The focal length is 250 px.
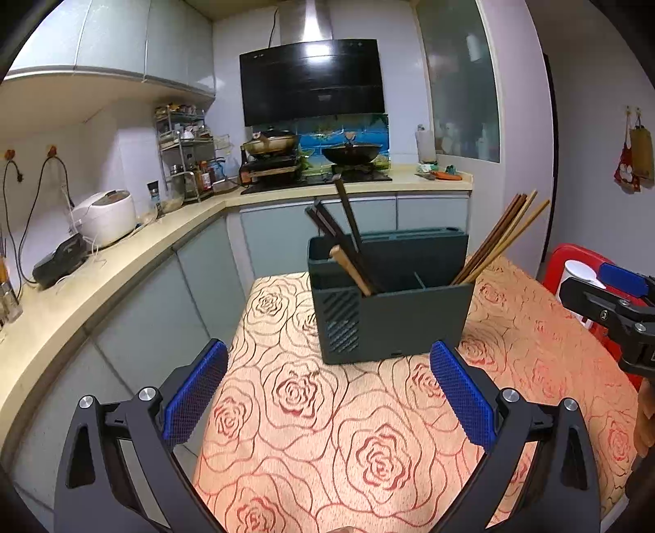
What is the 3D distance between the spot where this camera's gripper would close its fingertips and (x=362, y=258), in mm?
143

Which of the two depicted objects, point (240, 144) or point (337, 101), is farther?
point (240, 144)

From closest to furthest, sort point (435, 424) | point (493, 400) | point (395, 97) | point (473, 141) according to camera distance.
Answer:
point (493, 400) < point (435, 424) < point (473, 141) < point (395, 97)

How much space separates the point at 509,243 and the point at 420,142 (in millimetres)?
1449

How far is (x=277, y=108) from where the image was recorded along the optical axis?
1.26 m

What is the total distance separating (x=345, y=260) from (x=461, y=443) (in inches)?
9.58

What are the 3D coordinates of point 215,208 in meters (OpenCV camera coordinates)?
(-0.489, -0.276, 1.008)

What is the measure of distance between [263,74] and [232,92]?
287 mm

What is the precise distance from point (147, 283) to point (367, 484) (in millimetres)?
698

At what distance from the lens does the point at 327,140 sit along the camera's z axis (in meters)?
1.46

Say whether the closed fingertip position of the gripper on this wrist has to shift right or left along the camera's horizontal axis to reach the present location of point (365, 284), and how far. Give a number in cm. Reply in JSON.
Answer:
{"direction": "right", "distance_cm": 4.3}

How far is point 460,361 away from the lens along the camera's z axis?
8.7 centimetres

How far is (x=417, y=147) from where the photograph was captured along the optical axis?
1.46 meters

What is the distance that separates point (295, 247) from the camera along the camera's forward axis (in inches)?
47.71

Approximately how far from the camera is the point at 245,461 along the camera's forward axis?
0.699 ft

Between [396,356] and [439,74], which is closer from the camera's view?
[396,356]

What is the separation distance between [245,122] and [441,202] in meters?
1.21

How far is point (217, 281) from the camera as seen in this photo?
1033 mm

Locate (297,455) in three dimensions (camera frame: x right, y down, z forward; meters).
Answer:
(-0.032, 0.201, 0.222)

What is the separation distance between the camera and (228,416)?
269 millimetres

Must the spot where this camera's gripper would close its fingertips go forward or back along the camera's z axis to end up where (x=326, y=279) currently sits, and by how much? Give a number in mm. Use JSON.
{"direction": "forward", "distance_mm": 151}

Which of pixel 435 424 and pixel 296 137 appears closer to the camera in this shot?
pixel 435 424

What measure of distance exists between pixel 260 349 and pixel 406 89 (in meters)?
1.70

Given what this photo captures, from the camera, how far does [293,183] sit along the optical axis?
3.964 feet

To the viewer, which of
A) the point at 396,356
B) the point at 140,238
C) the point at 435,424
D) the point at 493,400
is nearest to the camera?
the point at 493,400

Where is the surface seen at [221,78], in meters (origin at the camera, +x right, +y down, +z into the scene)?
(-0.719, -1.315, 1.224)

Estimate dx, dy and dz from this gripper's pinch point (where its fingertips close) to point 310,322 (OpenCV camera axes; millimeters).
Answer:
(-29, 53, 304)
